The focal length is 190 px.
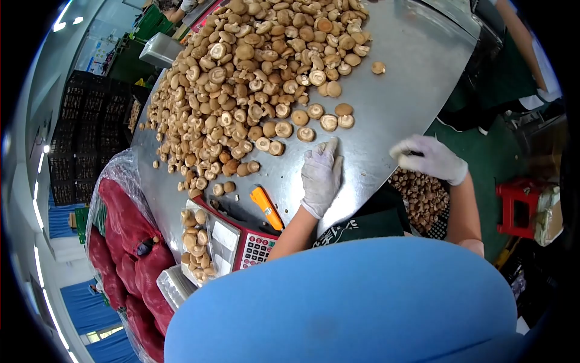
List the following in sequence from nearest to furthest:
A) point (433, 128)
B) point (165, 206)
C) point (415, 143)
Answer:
point (415, 143)
point (165, 206)
point (433, 128)

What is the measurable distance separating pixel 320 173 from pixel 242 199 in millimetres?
274

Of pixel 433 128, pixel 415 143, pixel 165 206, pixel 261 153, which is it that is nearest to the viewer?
pixel 415 143

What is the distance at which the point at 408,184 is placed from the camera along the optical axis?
0.941m

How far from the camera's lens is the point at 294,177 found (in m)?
0.481

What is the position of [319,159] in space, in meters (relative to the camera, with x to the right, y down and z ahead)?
(0.060, -0.050, 0.381)

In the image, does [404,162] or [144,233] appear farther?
[144,233]

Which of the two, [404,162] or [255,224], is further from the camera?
[255,224]

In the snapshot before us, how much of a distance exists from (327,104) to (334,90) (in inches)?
1.83

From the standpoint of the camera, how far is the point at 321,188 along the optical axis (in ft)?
1.204

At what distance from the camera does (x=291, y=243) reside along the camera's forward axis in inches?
15.13

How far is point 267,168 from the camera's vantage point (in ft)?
1.660

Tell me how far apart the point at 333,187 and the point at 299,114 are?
0.202 metres

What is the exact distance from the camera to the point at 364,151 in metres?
0.406

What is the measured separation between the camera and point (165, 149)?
0.673m

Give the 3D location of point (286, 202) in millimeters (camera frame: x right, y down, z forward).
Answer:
(-13, 48, 492)

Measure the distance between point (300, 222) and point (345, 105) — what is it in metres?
0.287

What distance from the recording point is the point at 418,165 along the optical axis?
275mm

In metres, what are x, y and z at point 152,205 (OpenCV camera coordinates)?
(-0.733, 0.113, 0.776)

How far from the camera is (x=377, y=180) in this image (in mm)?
400

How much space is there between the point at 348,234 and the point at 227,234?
285 mm

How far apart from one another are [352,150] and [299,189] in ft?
0.545

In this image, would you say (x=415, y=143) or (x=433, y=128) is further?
(x=433, y=128)
